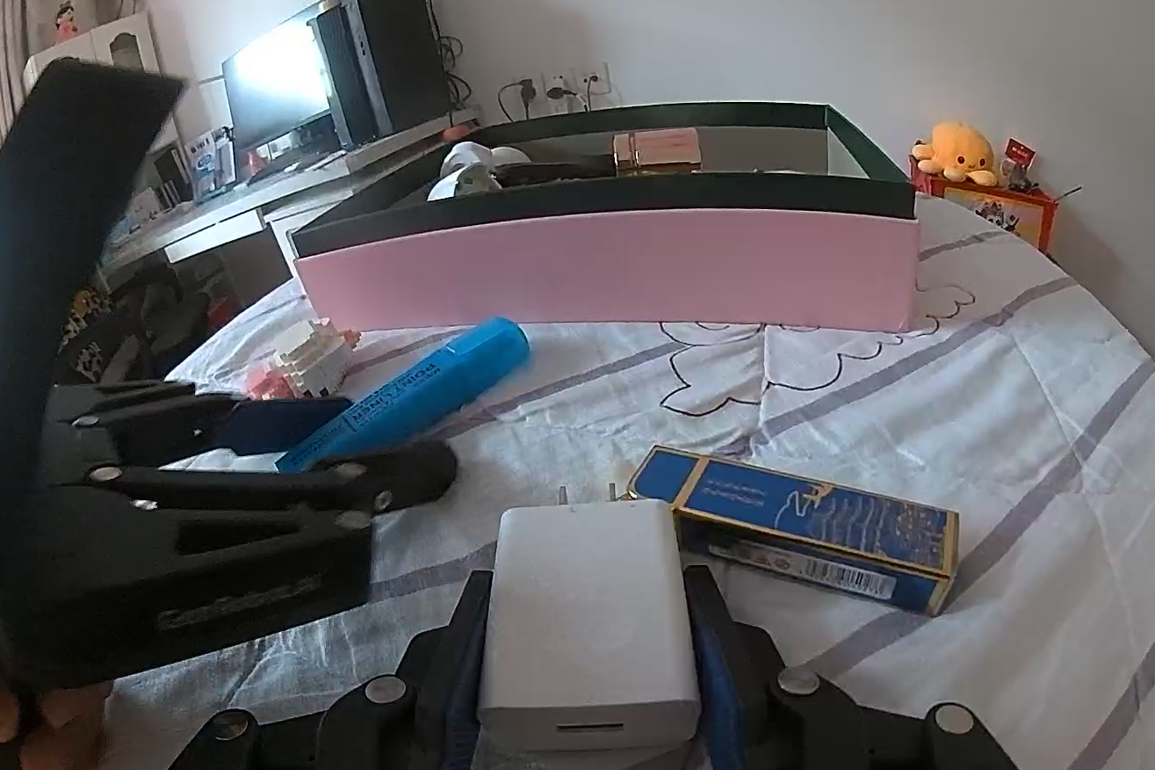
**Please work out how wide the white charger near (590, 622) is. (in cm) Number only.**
3.7

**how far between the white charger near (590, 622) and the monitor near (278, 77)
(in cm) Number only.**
174.5

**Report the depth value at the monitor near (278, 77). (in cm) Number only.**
110.5

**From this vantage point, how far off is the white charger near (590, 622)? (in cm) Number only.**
9.5

